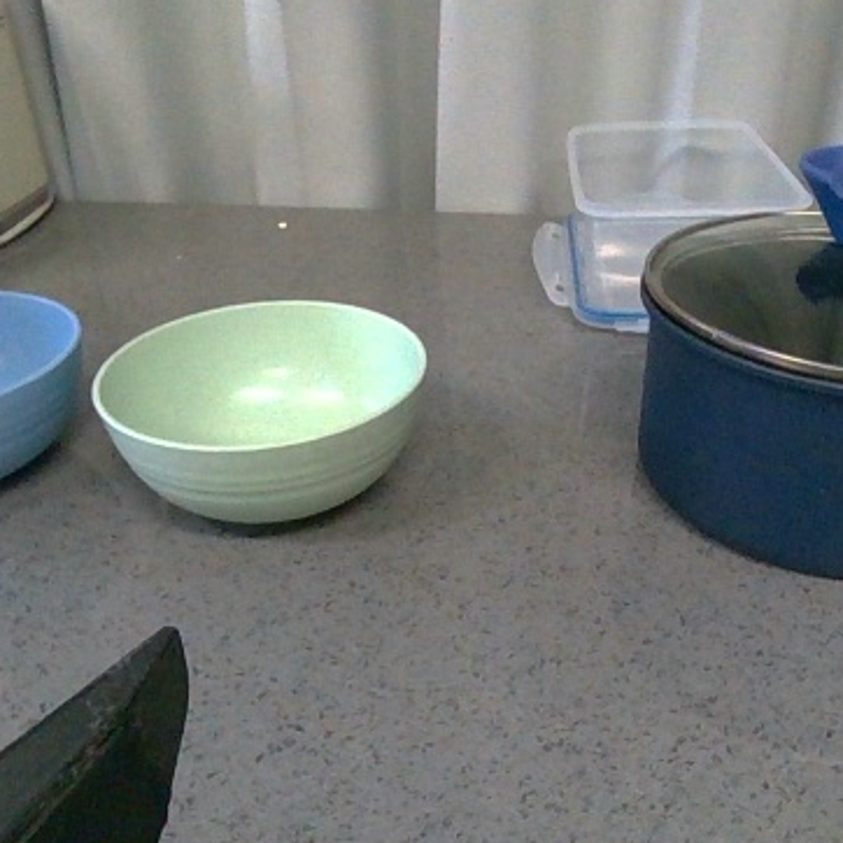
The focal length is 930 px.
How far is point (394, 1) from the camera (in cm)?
67.4
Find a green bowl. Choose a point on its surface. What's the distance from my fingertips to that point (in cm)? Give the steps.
Where the fingertips would meet: at (546, 655), depth ≈ 10.0 cm
Green bowl: at (257, 413), depth ≈ 42.4 cm
Forward = object depth − fingertip depth = 42.4 − 10.0 = 32.4 cm
Right of the fingertips ≈ -10.7 cm
Down from the fingertips ≈ -3.8 cm
Distance = √(forward² + right² + down²) = √(32.4² + (-10.7)² + (-3.8)²) = 34.3 cm
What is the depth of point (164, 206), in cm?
75.2
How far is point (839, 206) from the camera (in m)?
0.332
